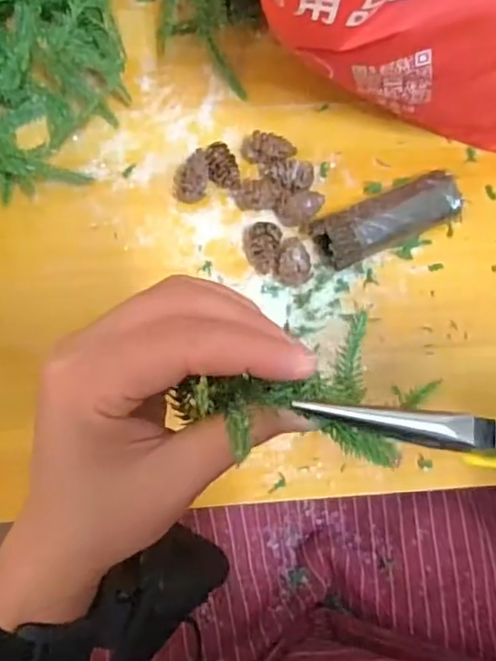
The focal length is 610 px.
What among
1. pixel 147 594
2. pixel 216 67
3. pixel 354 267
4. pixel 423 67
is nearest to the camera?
pixel 147 594

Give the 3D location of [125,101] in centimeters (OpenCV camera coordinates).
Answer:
(-9.4, -17.4, 47.0)

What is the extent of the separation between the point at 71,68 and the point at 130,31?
0.258 feet

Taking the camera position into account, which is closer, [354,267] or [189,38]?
[354,267]

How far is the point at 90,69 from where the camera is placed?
0.45 meters

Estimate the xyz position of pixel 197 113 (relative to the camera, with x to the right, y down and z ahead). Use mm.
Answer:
(-39, -166, 475)

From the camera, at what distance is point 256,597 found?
0.42 metres

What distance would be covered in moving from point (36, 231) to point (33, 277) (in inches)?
1.40

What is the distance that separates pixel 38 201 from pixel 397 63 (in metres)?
0.26

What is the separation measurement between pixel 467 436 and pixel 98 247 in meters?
0.32

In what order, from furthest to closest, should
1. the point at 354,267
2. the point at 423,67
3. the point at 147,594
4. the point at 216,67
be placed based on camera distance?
the point at 216,67 > the point at 354,267 > the point at 423,67 > the point at 147,594

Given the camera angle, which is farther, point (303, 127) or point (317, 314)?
point (303, 127)

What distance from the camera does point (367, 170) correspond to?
468 millimetres

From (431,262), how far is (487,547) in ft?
0.70

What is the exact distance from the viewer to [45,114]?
46.5 centimetres

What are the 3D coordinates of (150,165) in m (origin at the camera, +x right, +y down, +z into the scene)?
(-0.073, -0.122, 0.457)

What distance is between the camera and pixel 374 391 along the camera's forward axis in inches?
16.12

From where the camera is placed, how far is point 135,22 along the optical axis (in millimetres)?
503

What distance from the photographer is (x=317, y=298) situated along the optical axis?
0.43 metres

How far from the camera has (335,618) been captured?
1.387 ft

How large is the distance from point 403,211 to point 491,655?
0.31 meters

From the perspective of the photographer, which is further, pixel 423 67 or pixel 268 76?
pixel 268 76

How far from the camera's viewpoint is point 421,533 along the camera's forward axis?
44.6 centimetres
